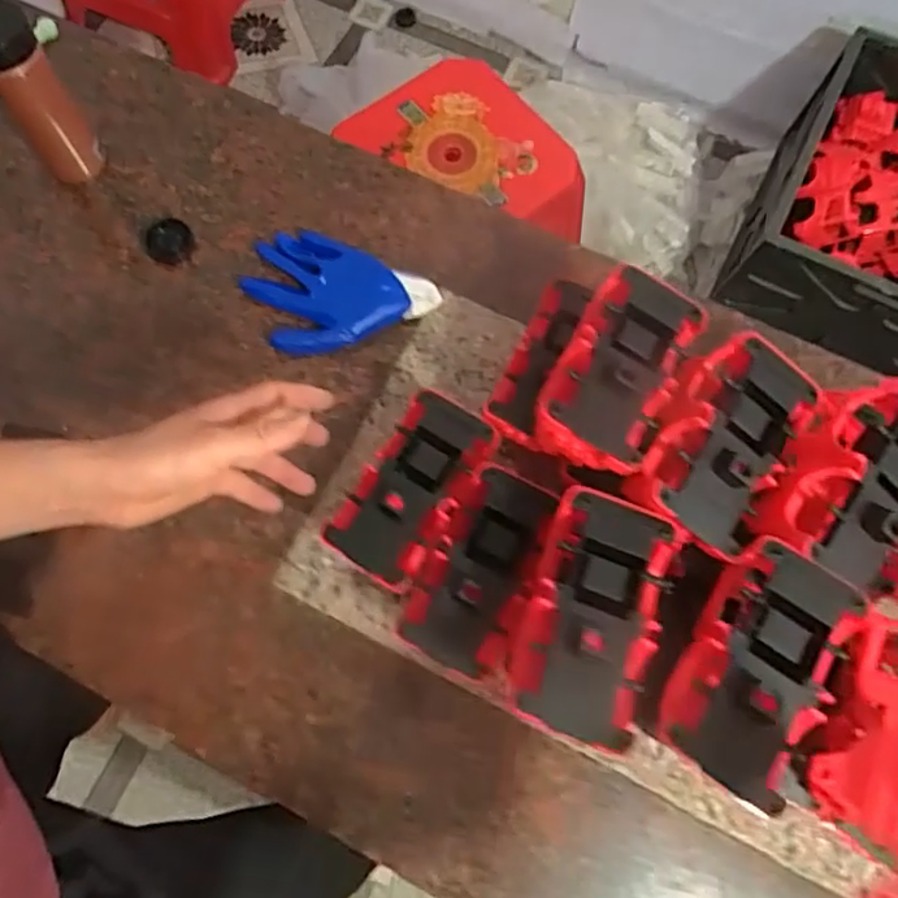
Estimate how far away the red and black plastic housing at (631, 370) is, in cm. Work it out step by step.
Opposite edges: (662, 281), (572, 464)
Real size ≈ 15.2 cm
Size in pixels = √((662 − 572)² + (464 − 281)²) = 204 px
Focal length ≈ 730 px
Depth = focal length × real size / size in pixels = 730 × 15.2 / 204 = 54.4 cm
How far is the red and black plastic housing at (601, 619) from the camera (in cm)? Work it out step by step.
Opposite edges: (620, 500), (557, 734)
Real size ≈ 15.7 cm
Size in pixels = √((620 − 557)² + (734 − 500)²) = 242 px
Depth = focal length × real size / size in pixels = 730 × 15.7 / 242 = 47.4 cm
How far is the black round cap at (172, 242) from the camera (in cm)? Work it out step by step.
Opposite edges: (142, 242), (195, 242)
Real size ≈ 5.5 cm
Size in pixels = 195 − 142 = 53 px
Depth = focal length × real size / size in pixels = 730 × 5.5 / 53 = 75.8 cm
